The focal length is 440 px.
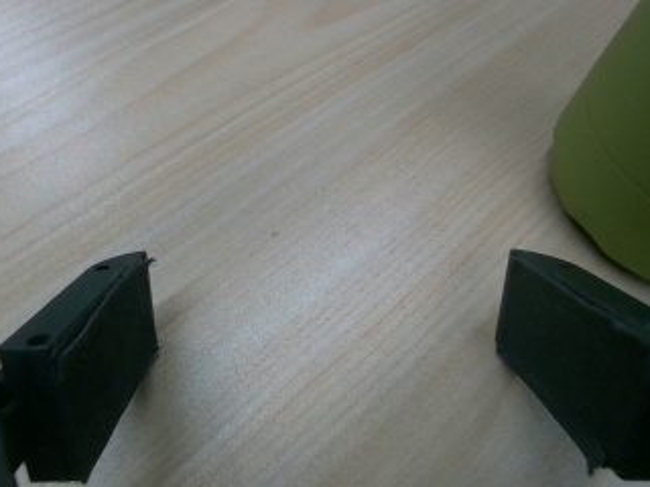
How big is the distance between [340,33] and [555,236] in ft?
0.325

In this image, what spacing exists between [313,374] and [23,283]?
76mm

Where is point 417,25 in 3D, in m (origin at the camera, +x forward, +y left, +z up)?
(0.163, -0.033, 0.080)

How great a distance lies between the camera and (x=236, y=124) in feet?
0.441

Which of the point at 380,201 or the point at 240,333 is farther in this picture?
the point at 380,201

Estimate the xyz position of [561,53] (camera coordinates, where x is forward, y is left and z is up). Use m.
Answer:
(0.160, -0.082, 0.066)

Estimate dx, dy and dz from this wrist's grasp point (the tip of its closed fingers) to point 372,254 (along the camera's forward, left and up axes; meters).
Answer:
(0.002, -0.012, 0.005)

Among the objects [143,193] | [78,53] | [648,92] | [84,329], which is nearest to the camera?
[84,329]

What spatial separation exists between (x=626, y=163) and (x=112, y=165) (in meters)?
0.130

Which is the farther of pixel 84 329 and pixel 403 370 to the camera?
pixel 403 370

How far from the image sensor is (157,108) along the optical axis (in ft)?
0.444

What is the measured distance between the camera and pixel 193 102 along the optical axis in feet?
0.452

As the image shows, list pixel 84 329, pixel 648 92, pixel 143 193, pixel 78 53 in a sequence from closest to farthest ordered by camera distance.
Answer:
pixel 84 329
pixel 648 92
pixel 143 193
pixel 78 53

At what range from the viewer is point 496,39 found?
0.162m

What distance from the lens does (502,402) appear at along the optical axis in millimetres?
101

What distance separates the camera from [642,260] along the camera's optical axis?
110 mm

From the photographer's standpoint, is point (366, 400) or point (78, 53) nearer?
point (366, 400)

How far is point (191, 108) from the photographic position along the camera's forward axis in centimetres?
13.6

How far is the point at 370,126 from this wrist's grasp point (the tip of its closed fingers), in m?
0.051

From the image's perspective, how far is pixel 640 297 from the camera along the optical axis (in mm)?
116

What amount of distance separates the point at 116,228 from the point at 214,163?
33 millimetres

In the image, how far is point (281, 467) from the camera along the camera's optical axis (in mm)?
90

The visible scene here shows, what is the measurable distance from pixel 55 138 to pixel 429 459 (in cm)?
13.3

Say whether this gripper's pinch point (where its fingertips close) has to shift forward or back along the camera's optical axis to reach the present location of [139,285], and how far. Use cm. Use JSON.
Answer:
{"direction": "back", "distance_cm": 3.7}

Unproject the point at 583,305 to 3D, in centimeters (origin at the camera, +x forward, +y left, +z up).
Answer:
(7.1, -4.0, -1.0)

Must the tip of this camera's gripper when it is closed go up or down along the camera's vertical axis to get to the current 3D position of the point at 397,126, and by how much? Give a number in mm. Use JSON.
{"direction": "up", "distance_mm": 44}
